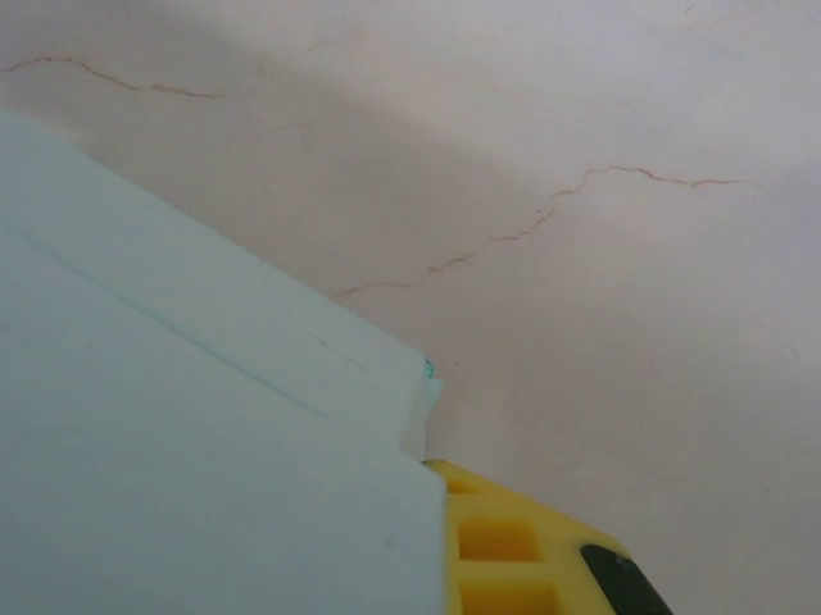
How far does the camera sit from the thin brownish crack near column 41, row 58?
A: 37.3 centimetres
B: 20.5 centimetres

B

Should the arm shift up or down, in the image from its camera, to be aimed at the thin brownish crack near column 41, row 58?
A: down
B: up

B

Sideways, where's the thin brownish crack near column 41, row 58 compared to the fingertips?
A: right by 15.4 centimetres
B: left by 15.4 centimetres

B

